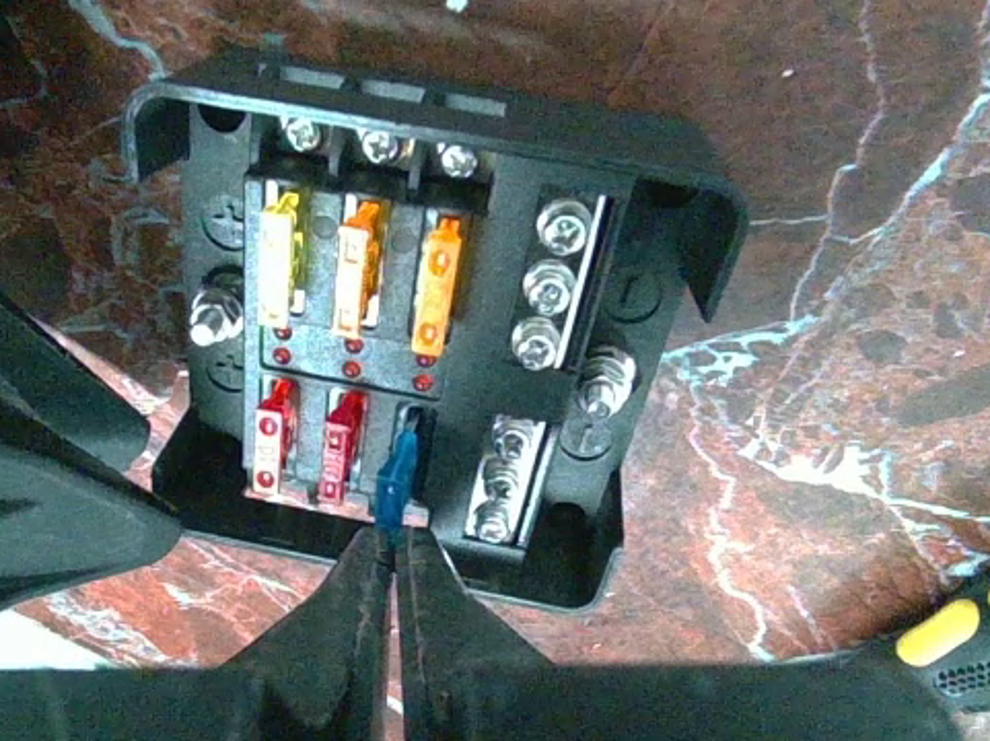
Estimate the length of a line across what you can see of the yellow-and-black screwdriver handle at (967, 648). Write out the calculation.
Actual size ~ 2.6 cm
Opposite edges: (967, 581), (967, 709)
Size in the image = 709 - 581 = 128 px
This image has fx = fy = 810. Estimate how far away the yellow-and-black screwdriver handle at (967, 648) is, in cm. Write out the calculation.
Depth = focal length * actual size / size in the image = 810 * 2.6 / 128 = 16.5 cm
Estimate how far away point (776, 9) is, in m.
0.12
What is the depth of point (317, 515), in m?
0.16
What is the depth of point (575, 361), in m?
0.13
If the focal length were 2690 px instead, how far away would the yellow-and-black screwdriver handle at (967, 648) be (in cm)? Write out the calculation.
Depth = focal length * actual size / size in the image = 2690 * 2.6 / 128 = 54.6 cm
